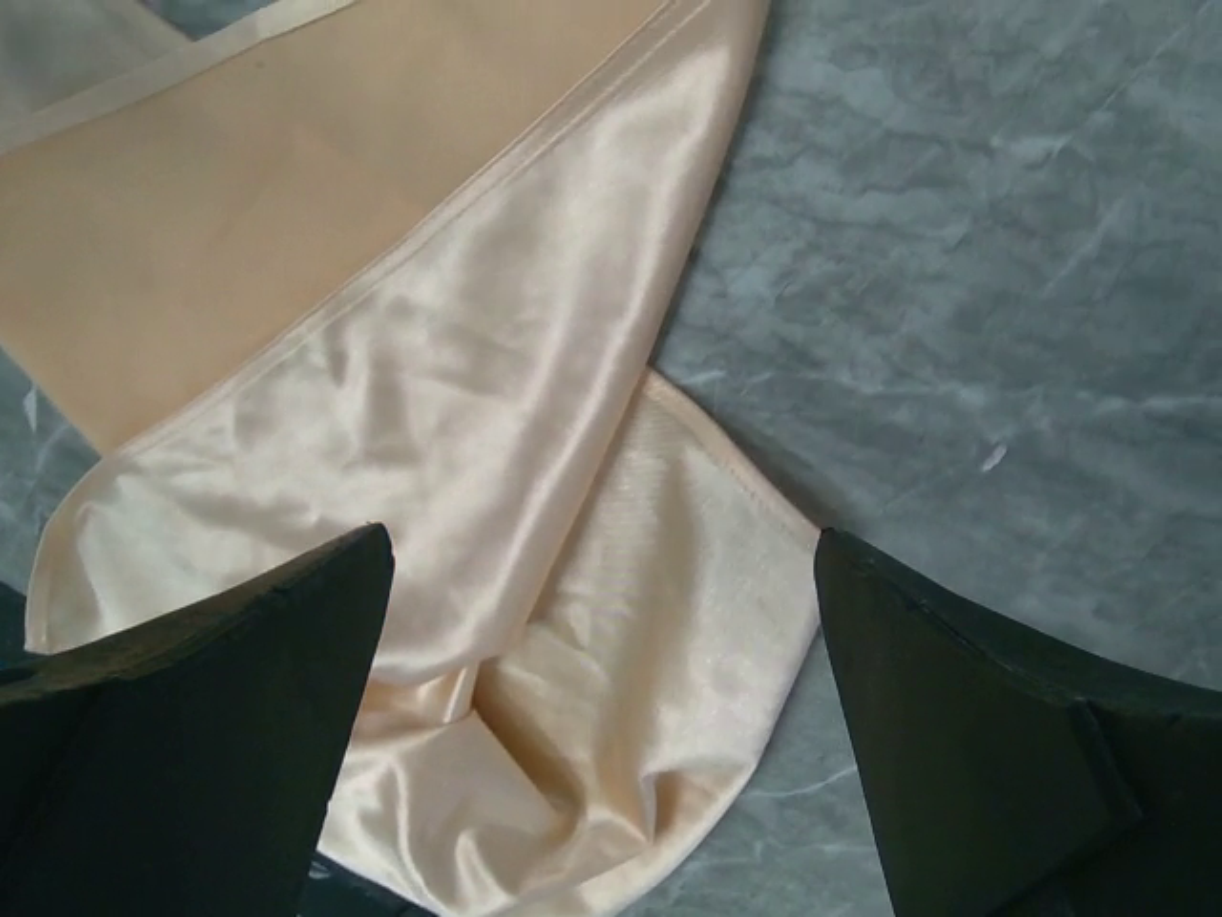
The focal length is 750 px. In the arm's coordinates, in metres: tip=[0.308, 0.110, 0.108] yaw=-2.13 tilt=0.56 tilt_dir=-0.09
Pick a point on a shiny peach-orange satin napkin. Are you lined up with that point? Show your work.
Shiny peach-orange satin napkin: at (346, 258)
Spot straight below the gripper: (697, 401)
Gap right in the picture: about -0.119 m
Gap up in the picture: about 0.040 m
Picture right, in the arm's axes = (cos(yaw), sin(yaw)) = (cos(-2.13), sin(-2.13)) = (-0.531, -0.848)
Picture up, in the arm's axes = (-sin(yaw), cos(yaw)) = (0.848, -0.531)
Move = gap right * picture right + gap up * picture up = -0.119 * (-0.531, -0.848) + 0.040 * (0.848, -0.531) = (0.097, 0.080) m
New position = tip + move = (0.308, 0.110) + (0.097, 0.080) = (0.405, 0.190) m
Length of the move = sqrt(0.097^2 + 0.080^2) = 0.126 m
Lined up (within 0.02 m)? 0.126 >= 0.02, so no
